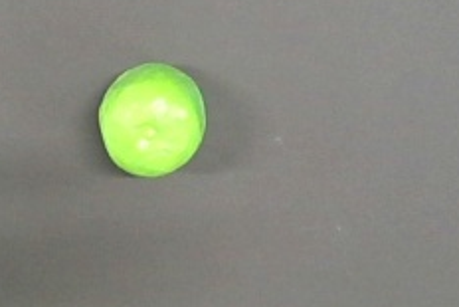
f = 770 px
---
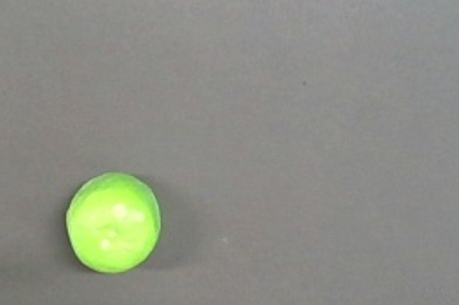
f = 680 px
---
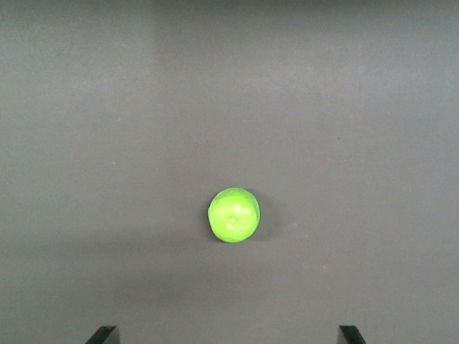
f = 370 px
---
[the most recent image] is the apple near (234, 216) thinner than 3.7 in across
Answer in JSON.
{"value": true}
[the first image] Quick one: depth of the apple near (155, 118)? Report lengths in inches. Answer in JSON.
{"value_in": 20}
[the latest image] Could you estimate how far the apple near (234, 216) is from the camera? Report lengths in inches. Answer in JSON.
{"value_in": 20}
